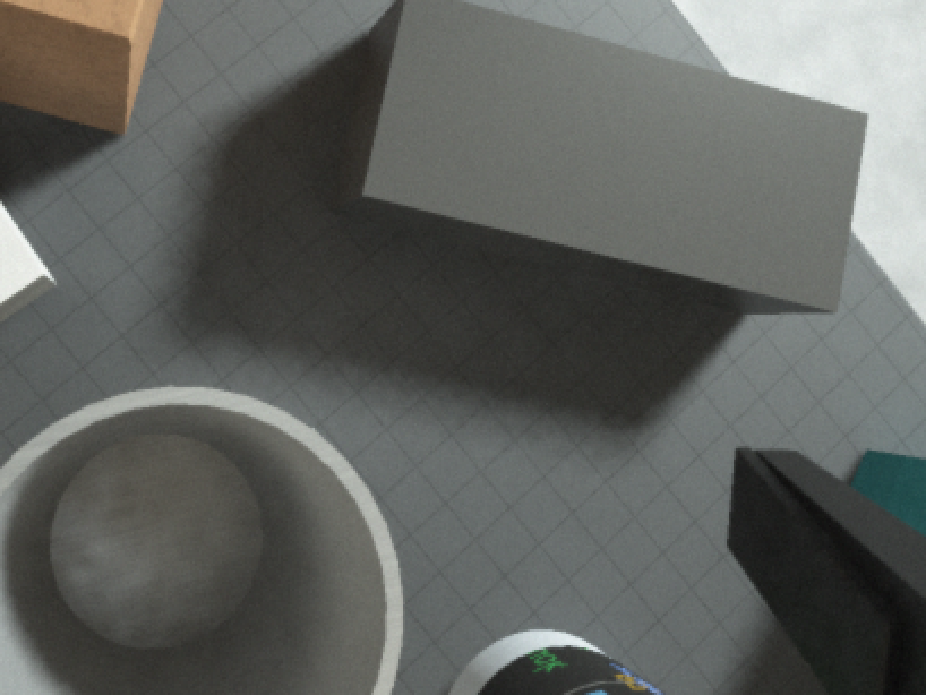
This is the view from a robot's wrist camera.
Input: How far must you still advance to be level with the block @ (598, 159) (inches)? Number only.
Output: 5.0
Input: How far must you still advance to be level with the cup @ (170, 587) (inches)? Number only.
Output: 4.5
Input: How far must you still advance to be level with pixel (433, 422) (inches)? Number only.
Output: 5.6
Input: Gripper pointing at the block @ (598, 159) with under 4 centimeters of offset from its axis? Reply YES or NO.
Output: NO.
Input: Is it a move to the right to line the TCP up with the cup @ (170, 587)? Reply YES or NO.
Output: NO.
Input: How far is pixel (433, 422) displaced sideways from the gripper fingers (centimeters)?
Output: right by 2.6
